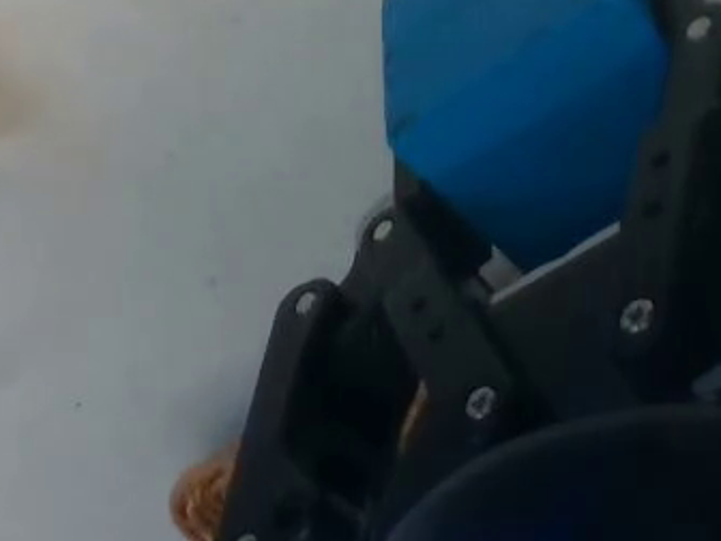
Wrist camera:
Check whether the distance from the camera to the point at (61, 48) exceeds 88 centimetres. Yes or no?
No
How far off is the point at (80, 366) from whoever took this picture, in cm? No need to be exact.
60 centimetres
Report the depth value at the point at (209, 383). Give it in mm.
607 millimetres
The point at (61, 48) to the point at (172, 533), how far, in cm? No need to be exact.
31 centimetres
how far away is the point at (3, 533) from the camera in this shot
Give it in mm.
707 millimetres
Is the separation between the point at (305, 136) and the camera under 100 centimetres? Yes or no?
Yes
